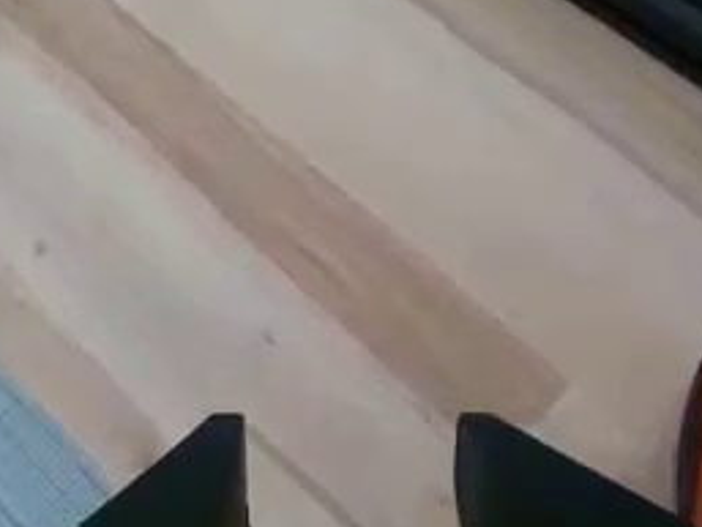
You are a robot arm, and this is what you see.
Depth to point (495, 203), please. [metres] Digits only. 0.267
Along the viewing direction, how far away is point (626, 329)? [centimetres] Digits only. 24.9
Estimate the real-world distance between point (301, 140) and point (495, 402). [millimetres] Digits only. 100
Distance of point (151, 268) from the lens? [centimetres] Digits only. 26.5
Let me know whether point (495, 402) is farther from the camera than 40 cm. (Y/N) N
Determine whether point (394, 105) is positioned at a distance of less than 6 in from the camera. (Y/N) N
